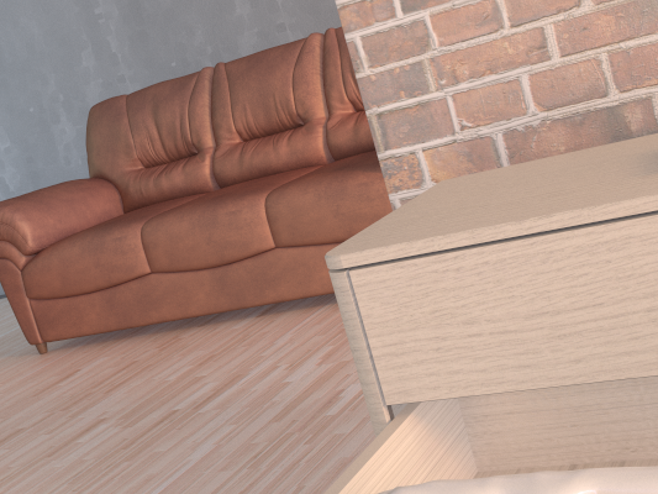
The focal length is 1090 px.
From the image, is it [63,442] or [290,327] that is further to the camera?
[290,327]

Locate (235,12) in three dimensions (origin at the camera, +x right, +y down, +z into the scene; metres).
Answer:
(-0.49, -1.22, 5.66)

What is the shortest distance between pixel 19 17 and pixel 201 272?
294 cm

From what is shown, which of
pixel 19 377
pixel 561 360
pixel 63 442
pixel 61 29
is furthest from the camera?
pixel 61 29

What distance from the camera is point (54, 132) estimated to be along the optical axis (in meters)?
6.35

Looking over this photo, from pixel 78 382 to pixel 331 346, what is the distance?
102cm

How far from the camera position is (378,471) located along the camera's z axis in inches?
40.7

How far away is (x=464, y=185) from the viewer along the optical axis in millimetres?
1332

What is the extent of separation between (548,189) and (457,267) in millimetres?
158

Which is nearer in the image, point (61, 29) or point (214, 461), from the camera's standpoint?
point (214, 461)

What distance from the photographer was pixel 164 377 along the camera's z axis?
11.5 feet

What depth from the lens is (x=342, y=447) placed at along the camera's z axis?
7.88 ft

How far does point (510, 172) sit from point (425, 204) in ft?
0.44

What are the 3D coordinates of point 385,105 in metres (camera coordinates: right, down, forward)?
(0.08, -0.20, 1.52)

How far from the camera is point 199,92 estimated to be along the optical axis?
4.75m

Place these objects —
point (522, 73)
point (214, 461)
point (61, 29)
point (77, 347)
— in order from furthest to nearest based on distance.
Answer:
point (61, 29) > point (77, 347) > point (214, 461) > point (522, 73)

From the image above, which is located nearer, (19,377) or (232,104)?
(19,377)

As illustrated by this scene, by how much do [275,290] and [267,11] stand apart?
2148 mm

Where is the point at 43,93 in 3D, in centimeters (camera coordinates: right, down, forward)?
(-167, -90, 631)

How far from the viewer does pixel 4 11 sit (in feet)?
20.6

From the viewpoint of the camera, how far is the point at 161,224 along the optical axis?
13.4 ft

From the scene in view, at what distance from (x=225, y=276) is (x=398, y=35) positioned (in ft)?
8.51

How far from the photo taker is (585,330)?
1.00 metres
